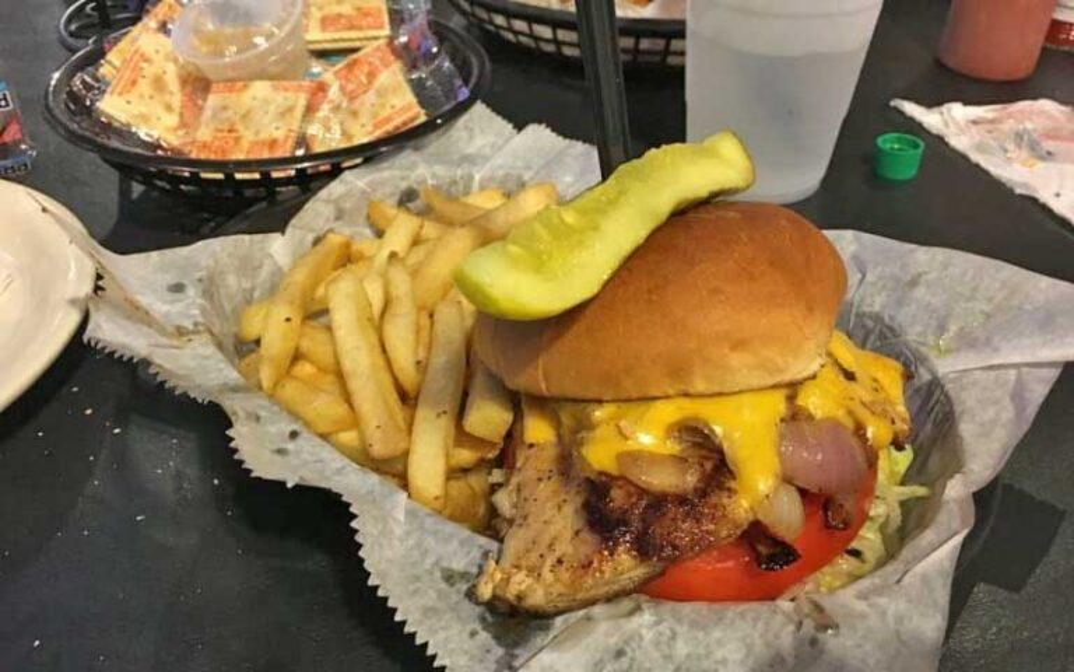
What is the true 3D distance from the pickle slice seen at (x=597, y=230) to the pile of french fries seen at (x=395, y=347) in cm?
11.2

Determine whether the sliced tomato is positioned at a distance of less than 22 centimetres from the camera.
No

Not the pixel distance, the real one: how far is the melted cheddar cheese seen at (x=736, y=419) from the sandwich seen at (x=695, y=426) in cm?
1.2

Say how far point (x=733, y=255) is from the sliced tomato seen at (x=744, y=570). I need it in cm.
9.2

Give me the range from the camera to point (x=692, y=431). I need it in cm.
45.8

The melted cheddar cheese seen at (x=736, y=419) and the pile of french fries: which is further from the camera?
pile of french fries

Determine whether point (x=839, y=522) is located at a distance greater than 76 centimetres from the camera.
No

